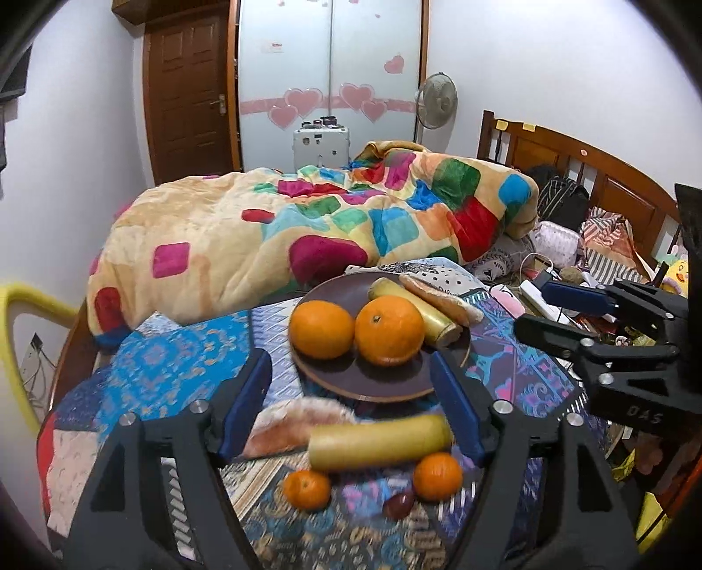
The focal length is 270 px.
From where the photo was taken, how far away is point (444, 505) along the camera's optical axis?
141 millimetres

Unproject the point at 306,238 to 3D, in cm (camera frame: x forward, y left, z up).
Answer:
(48.6, 8.4, 8.2)

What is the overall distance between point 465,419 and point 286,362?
223 mm

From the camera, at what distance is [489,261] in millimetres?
668

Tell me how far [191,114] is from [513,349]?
276.0 cm

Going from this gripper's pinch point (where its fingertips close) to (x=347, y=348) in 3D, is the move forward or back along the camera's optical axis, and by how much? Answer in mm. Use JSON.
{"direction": "forward", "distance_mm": 116}

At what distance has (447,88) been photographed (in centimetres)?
138.8

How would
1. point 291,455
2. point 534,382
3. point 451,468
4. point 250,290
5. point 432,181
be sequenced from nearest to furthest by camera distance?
point 451,468, point 291,455, point 534,382, point 250,290, point 432,181

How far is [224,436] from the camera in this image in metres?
0.06

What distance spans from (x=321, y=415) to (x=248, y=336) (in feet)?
0.46

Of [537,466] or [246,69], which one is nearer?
[537,466]

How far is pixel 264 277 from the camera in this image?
1.531 feet

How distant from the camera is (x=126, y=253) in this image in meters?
0.47

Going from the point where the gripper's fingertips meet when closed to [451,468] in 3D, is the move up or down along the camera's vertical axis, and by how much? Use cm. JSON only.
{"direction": "down", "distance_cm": 9.6}

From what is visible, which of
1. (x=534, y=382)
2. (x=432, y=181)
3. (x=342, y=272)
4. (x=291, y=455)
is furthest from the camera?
(x=432, y=181)

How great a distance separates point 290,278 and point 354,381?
0.29 m

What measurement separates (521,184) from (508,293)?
11.65 inches

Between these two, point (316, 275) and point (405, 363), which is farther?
point (316, 275)

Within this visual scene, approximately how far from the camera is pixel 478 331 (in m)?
0.30

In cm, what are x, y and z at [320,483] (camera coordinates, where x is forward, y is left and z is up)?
(14.7, 2.2, -13.9)

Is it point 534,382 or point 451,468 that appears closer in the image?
point 451,468

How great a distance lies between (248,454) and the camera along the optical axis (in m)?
0.17

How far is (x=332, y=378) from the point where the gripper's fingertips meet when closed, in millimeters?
119

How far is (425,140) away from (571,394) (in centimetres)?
213.8

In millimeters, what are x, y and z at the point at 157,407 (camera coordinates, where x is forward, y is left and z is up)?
(201, 200, -128)

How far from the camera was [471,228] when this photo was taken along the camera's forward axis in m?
0.63

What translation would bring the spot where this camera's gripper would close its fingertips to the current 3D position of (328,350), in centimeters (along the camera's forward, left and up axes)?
(10.6, 2.1, -2.6)
